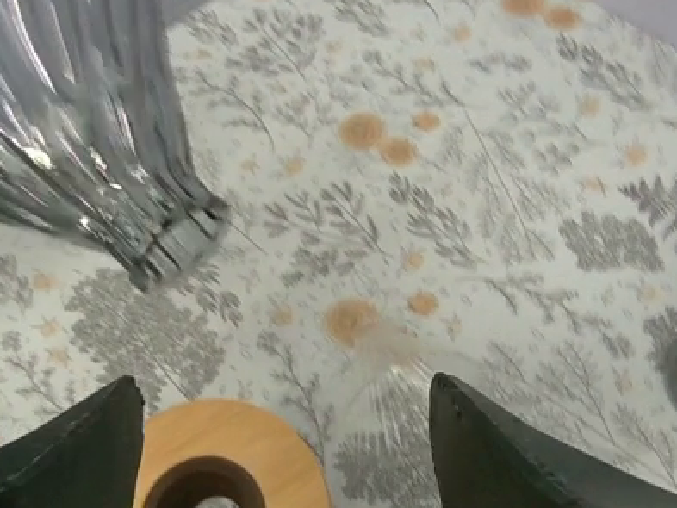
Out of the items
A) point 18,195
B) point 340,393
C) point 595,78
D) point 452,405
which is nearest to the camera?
point 452,405

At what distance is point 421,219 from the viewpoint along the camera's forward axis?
1.784 feet

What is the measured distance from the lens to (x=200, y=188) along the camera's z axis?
16.8 centimetres

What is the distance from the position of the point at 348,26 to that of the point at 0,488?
63.7 cm

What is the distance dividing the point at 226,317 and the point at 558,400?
24.8cm

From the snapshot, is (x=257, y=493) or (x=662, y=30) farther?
(x=662, y=30)

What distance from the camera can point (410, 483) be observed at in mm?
439

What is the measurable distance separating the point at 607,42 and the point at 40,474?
2.070 ft

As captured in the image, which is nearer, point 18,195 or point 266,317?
point 18,195

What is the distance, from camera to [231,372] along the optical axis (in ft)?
1.62

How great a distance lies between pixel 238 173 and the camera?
1.939 feet

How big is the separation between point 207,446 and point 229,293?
221mm

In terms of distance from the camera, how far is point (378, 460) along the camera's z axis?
17.67 inches

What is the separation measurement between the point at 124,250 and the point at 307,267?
1.234 ft

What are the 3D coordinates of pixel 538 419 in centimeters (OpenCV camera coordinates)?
(13.3, 11.1, 45.2)

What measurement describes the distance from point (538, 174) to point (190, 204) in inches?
17.25

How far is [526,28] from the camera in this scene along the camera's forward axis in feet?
2.08

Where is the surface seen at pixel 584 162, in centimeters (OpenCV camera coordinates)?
(19.3, -7.1, 55.3)

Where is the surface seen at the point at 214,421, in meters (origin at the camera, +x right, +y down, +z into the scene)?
(-0.061, 0.083, 0.325)

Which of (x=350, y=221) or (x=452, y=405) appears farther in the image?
(x=350, y=221)

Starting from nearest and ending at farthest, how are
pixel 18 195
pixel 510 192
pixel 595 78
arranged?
pixel 18 195 → pixel 510 192 → pixel 595 78

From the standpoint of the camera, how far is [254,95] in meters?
0.64

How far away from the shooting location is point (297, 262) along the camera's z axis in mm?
537
